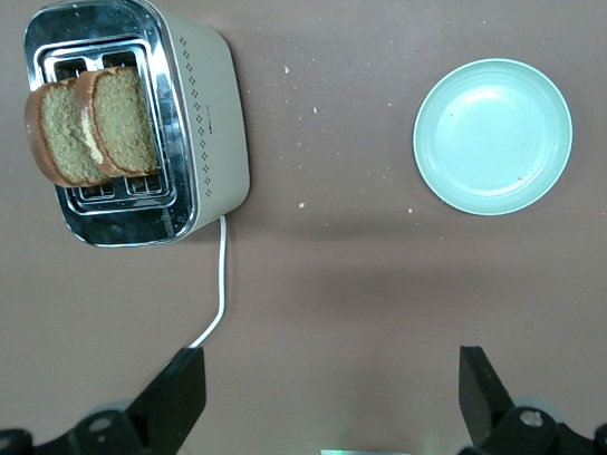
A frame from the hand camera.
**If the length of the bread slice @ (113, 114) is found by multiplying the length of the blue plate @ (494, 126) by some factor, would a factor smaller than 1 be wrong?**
no

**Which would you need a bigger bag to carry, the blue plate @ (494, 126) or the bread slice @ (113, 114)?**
the blue plate

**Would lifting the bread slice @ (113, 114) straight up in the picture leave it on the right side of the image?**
no

